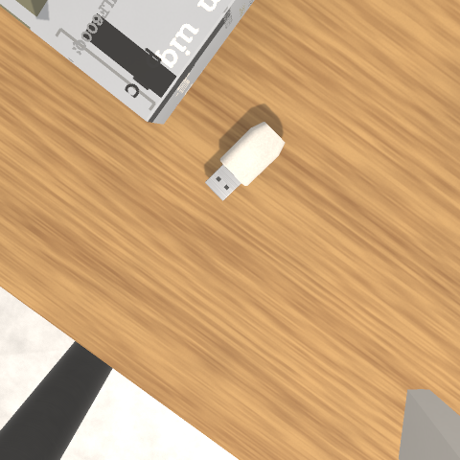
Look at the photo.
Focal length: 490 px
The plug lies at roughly 21.9 cm from the camera.
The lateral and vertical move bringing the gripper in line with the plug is 2.6 cm right and 3.7 cm up.
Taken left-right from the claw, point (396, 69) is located 9.0 cm right.
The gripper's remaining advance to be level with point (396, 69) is 13.6 cm.
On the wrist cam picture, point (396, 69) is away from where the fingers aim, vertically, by 7.6 cm up.
